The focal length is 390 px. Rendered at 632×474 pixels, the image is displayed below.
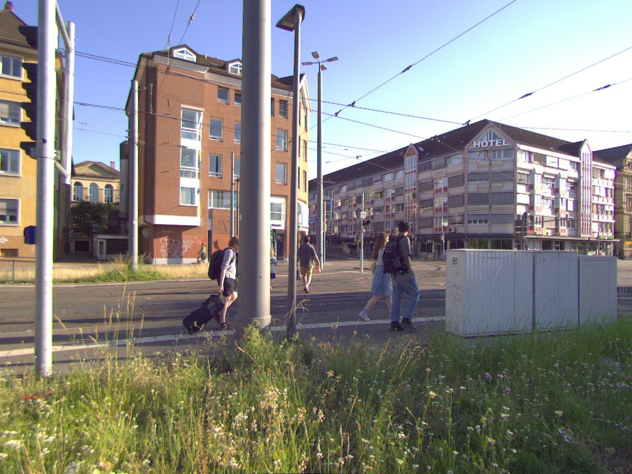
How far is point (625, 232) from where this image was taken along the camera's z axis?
2976 inches

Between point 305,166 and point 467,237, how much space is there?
37.4 metres

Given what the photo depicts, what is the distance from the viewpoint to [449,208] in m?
62.0

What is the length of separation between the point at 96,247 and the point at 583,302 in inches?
1677

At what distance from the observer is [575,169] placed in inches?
2603

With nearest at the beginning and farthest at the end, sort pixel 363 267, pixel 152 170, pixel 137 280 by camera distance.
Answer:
1. pixel 363 267
2. pixel 137 280
3. pixel 152 170

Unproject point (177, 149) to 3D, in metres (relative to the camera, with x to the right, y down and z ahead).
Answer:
(-11.93, -7.21, 32.98)

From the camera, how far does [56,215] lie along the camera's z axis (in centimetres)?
3493

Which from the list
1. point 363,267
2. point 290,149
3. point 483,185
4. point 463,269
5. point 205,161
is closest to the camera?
point 463,269

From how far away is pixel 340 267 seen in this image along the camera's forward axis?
984 inches

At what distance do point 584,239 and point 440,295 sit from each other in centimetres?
7732

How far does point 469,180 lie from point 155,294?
185 feet

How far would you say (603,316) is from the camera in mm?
5777

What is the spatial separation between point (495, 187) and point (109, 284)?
2212 inches

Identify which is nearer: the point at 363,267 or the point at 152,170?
the point at 363,267

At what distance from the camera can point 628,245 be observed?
7689cm

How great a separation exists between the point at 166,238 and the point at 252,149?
31.5m

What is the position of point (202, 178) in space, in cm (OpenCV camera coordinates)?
(-1038, -509, 3512)

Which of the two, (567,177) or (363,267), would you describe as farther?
(567,177)

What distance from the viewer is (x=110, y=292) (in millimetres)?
11023

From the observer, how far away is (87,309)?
814 centimetres

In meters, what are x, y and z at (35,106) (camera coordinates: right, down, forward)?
(-3.05, -1.36, 4.14)

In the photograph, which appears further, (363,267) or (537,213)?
(537,213)
